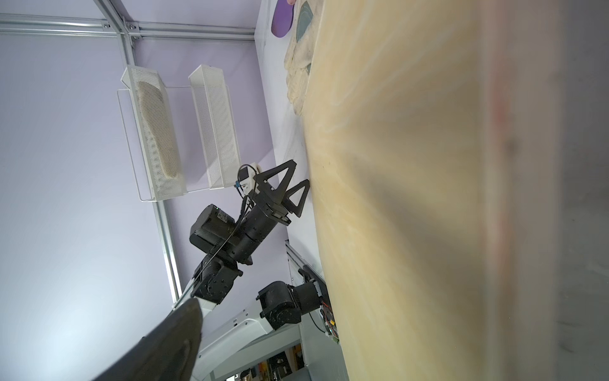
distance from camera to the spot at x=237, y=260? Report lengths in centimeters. 41.0 centimeters.
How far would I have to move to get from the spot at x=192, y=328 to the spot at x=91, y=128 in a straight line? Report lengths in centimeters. 80.7 centimeters.
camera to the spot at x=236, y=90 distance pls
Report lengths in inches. 30.1 inches.
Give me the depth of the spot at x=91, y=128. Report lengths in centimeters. 62.2 centimeters.
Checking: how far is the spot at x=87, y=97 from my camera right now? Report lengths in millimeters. 619 millimeters.
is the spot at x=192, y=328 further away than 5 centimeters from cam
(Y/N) Y.
